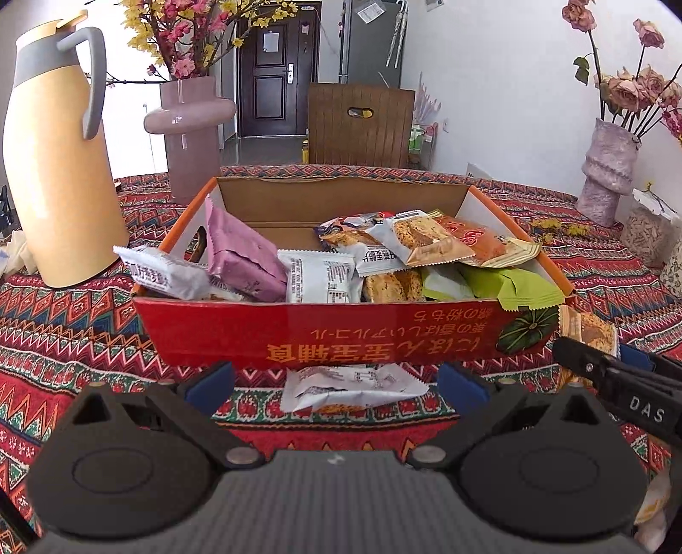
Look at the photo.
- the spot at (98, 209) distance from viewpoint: 27.7cm.
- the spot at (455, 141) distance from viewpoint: 158.2cm.
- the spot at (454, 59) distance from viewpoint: 143.1cm.
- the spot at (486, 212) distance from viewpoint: 33.4cm.
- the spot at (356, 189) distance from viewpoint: 37.0cm.
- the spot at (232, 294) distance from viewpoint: 20.5cm.
